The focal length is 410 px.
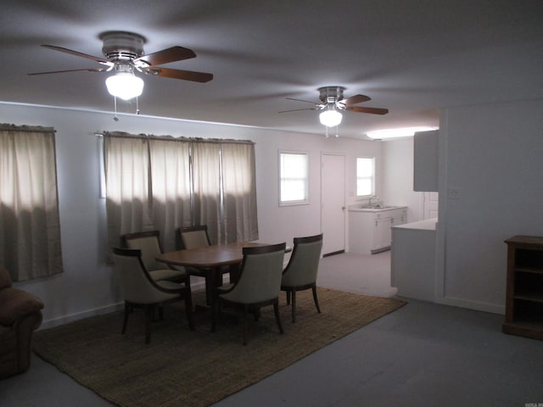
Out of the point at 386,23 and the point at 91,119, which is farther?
the point at 91,119

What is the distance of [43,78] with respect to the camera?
2.97 m

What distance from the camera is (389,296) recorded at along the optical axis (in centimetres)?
510

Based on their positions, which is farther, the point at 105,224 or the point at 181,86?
the point at 105,224

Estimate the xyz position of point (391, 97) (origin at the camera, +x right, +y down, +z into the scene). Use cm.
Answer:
(114, -102, 387)

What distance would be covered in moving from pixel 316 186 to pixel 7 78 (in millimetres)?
5248

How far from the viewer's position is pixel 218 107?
14.1ft

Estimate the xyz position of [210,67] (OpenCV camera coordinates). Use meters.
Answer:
(-0.42, -0.93, 2.78)

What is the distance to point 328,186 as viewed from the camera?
7660 millimetres

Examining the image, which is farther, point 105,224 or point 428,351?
point 105,224

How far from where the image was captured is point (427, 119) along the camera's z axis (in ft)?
18.4

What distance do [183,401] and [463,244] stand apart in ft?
11.3

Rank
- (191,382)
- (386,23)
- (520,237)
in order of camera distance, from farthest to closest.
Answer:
1. (520,237)
2. (191,382)
3. (386,23)

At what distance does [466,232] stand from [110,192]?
402 cm

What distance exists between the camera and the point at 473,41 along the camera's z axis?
2.30 meters

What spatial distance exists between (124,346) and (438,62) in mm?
3462

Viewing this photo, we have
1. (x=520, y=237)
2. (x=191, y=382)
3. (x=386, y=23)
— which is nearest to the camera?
(x=386, y=23)

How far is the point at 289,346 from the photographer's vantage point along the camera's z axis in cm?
361

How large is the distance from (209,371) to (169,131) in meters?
3.11

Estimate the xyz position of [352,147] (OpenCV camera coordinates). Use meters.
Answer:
(1.63, -1.14, 8.20)

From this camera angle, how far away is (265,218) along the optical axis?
6.48 m

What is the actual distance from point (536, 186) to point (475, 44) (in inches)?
96.5

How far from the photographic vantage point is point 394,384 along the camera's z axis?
291 cm
